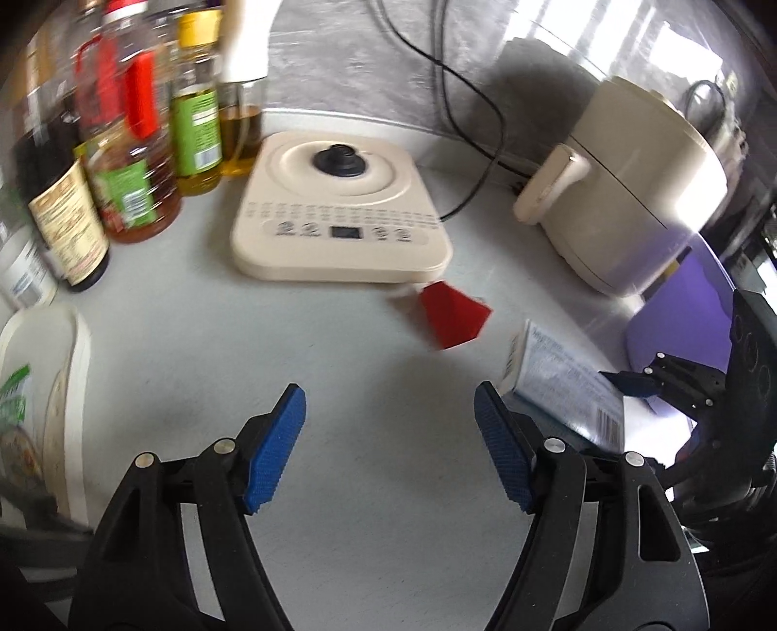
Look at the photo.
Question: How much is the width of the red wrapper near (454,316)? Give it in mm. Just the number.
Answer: 37

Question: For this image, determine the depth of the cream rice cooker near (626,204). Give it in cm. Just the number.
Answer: 23.2

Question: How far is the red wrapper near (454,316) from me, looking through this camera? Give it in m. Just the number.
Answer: 0.204

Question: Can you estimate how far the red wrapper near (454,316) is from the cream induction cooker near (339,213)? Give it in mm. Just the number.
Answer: 120

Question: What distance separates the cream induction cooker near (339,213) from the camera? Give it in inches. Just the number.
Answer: 9.0

